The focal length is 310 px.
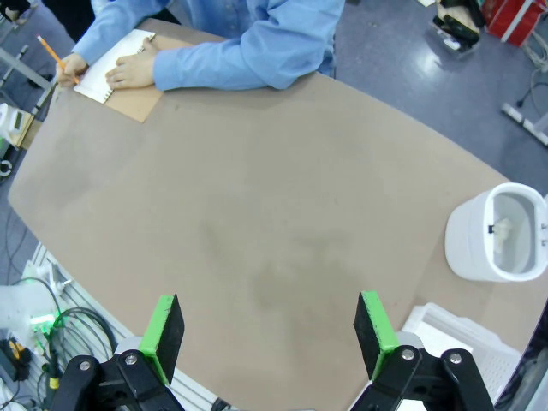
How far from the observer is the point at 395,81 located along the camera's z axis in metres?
1.487

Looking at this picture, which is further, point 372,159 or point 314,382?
point 372,159

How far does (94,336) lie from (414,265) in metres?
0.750

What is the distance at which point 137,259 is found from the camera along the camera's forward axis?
52.9 cm

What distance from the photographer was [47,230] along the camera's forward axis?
570mm

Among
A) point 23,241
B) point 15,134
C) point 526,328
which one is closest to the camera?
point 526,328

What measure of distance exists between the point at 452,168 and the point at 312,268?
306 millimetres

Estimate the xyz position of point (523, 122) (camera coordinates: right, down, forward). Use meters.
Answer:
(1.426, -0.514, 1.319)

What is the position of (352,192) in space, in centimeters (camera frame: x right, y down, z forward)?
(12.8, -3.4, 50.3)

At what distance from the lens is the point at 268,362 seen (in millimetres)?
470

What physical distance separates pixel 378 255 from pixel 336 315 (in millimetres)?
117

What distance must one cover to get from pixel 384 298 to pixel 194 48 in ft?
1.846

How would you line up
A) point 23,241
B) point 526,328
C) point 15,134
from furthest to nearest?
1. point 23,241
2. point 15,134
3. point 526,328

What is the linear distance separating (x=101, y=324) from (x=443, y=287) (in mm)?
754

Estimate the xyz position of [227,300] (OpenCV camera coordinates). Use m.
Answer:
(-0.079, 0.146, 0.496)

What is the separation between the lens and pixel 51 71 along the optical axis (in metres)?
1.721

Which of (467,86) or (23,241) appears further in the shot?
(23,241)

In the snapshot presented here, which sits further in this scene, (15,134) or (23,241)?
(23,241)

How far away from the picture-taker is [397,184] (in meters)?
0.496

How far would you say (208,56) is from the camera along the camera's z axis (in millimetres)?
510

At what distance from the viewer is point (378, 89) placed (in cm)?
148.9

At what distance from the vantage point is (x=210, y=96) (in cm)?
57.0

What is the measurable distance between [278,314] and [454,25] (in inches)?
72.28
